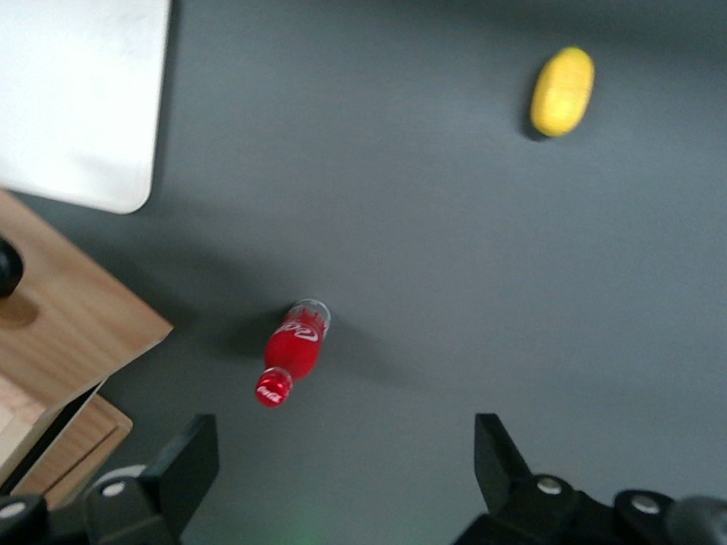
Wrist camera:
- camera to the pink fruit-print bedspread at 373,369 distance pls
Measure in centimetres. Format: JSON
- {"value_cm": null}
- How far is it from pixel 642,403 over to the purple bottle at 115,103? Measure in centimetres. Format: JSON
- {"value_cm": null}
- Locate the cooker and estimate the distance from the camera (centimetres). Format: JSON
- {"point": null, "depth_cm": null}
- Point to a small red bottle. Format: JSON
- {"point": [293, 350]}
